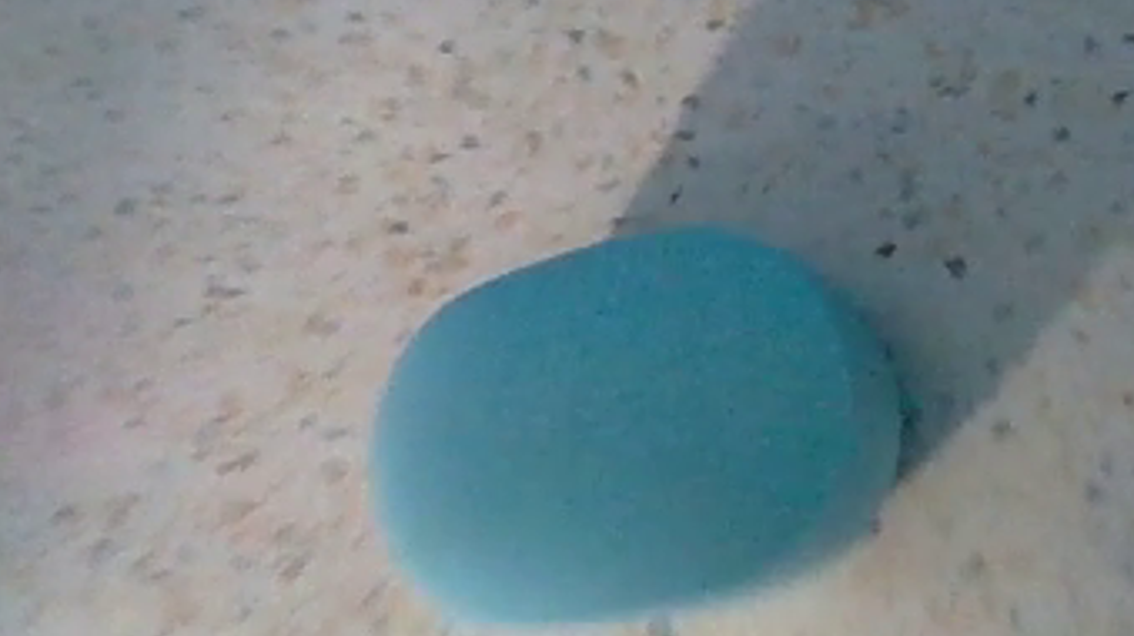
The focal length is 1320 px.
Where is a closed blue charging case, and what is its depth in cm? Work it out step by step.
Pixel: (637, 423)
Endpoints: (592, 244), (683, 608)
Size in the image = sqrt((683 - 592)**2 + (608 - 244)**2) = 375 px
Real size ~ 4.0 cm
Distance from the camera = focal length * real size / size in the image = 1320 * 4.0 / 375 = 14.1 cm
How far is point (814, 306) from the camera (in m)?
0.130
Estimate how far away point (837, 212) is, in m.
0.156
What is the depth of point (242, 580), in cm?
19.3
